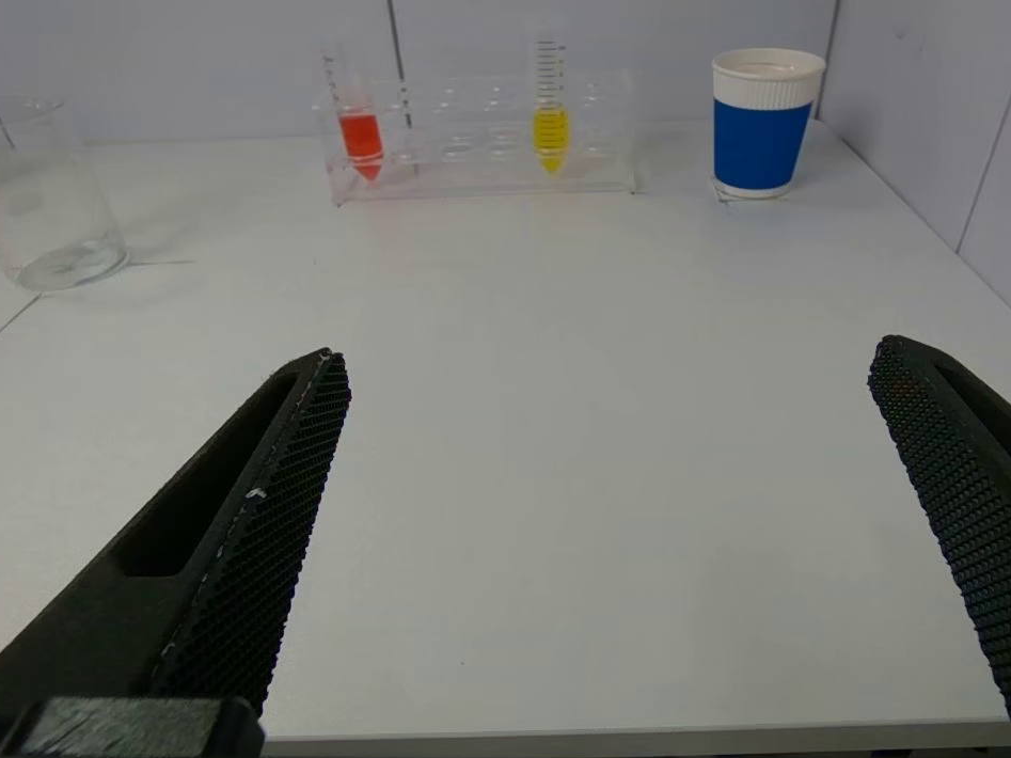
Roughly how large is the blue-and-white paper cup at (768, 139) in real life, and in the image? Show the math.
Physical size ≈ 10.7 cm
Edge pixels: (768, 48), (768, 196)
Apparent size = 196 − 48 = 148 px
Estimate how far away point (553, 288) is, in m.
0.43
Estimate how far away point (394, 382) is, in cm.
35.7
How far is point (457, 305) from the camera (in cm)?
41.4
